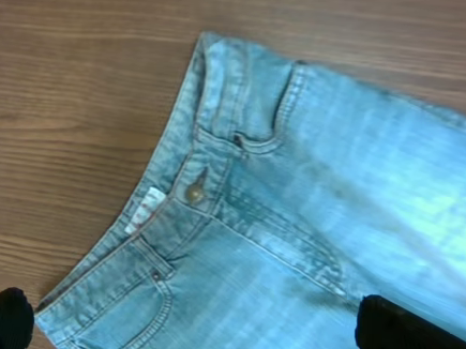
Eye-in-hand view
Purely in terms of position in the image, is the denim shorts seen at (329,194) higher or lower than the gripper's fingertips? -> In the image, the denim shorts seen at (329,194) appears higher than the gripper's fingertips.
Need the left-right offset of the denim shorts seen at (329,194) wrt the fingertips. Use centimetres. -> Close to 12.6 centimeters to the right.
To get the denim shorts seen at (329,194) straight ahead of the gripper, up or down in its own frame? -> Shift down.
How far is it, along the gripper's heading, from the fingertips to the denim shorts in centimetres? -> 21.7 centimeters from the fingertips.
